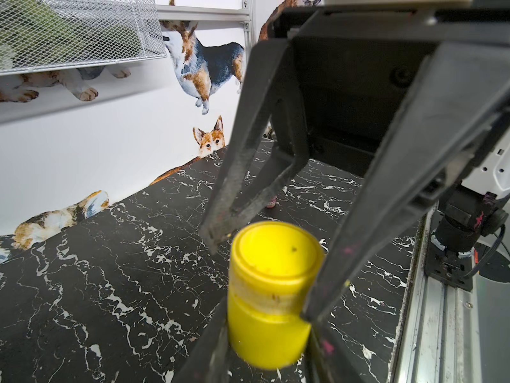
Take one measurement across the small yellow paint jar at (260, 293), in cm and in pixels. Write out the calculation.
True span ≈ 2.3 cm
Opposite edges: (228, 287), (303, 301)
Span in the image = √((303 − 228)² + (301 − 287)²) = 76 px
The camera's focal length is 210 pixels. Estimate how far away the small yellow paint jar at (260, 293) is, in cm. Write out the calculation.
Distance from the camera = focal length × true span / span in the image = 210 × 2.3 / 76 = 6.4 cm
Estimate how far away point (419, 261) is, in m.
0.426
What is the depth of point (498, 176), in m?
0.332
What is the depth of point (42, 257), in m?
0.455
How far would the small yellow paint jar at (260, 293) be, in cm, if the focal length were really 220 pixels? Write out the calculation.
Distance from the camera = focal length × true span / span in the image = 220 × 2.3 / 76 = 6.7 cm
